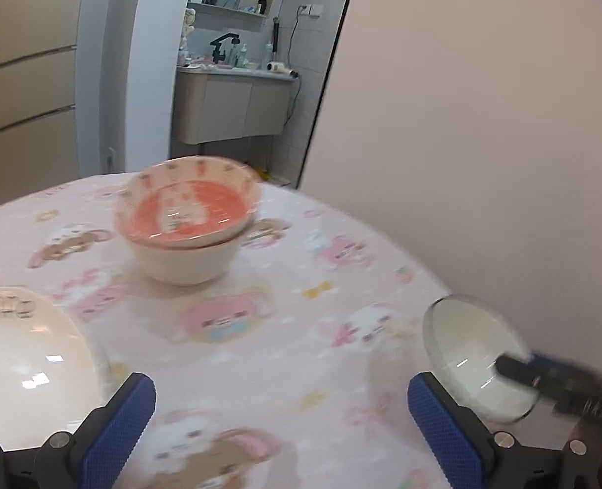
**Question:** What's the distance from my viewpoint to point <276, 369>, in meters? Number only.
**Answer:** 0.208

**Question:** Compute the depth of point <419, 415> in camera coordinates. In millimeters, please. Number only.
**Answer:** 93

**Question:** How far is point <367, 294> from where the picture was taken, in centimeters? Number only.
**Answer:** 30.5

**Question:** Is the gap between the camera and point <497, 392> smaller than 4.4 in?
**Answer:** No

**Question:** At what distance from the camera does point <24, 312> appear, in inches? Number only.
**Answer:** 5.7

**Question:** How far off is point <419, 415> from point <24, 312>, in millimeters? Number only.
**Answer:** 248

